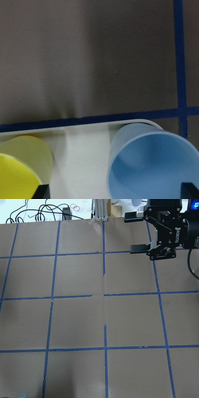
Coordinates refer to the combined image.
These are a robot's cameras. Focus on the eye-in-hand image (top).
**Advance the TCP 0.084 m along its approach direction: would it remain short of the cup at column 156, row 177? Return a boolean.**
False

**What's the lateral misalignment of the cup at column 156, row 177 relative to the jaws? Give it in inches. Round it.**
Right: 2 in

